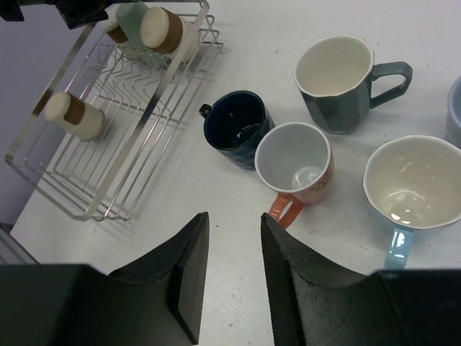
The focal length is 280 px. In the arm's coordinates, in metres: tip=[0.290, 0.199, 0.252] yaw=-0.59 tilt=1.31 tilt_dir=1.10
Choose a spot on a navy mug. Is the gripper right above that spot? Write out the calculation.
Navy mug: pixel (235, 128)
Going straight down, the gripper lands at: (319, 261)
Error right in the image ≈ -0.098 m
Error up in the image ≈ 0.202 m
Image right, in the arm's axes = (cos(yaw), sin(yaw)) = (cos(-0.59), sin(-0.59)) = (0.831, -0.556)
Image up, in the arm's axes = (-sin(yaw), cos(yaw)) = (0.556, 0.831)
Move = error right × image right + error up × image up = -0.098 × (0.831, -0.556) + 0.202 × (0.556, 0.831) = (0.031, 0.222) m
New position = tip + move = (0.290, 0.199) + (0.031, 0.222) = (0.321, 0.421) m
Distance to move = √(0.031² + 0.222²) = 0.224 m
Lined up (within 0.02 m)? 0.224 ≥ 0.02, so no
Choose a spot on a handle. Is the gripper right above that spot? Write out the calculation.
Handle: pixel (380, 99)
Going straight down, the gripper lands at: (319, 261)
Error right in the image ≈ 0.103 m
Error up in the image ≈ 0.176 m
Image right, in the arm's axes = (cos(yaw), sin(yaw)) = (cos(-0.59), sin(-0.59)) = (0.831, -0.556)
Image up, in the arm's axes = (-sin(yaw), cos(yaw)) = (0.556, 0.831)
Move = error right × image right + error up × image up = 0.103 × (0.831, -0.556) + 0.176 × (0.556, 0.831) = (0.183, 0.089) m
New position = tip + move = (0.290, 0.199) + (0.183, 0.089) = (0.473, 0.288) m
Distance to move = √(0.183² + 0.089²) = 0.203 m
Lined up (within 0.02 m)? 0.203 ≥ 0.02, so no
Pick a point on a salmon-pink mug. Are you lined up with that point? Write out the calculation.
Salmon-pink mug: pixel (295, 165)
Going straight down, the gripper lands at: (319, 261)
Error right in the image ≈ -0.012 m
Error up in the image ≈ 0.123 m
Image right, in the arm's axes = (cos(yaw), sin(yaw)) = (cos(-0.59), sin(-0.59)) = (0.831, -0.556)
Image up, in the arm's axes = (-sin(yaw), cos(yaw)) = (0.556, 0.831)
Move = error right × image right + error up × image up = -0.012 × (0.831, -0.556) + 0.123 × (0.556, 0.831) = (0.058, 0.109) m
New position = tip + move = (0.290, 0.199) + (0.058, 0.109) = (0.348, 0.308) m
Distance to move = √(0.058² + 0.109²) = 0.123 m
Lined up (within 0.02 m)? 0.123 ≥ 0.02, so no
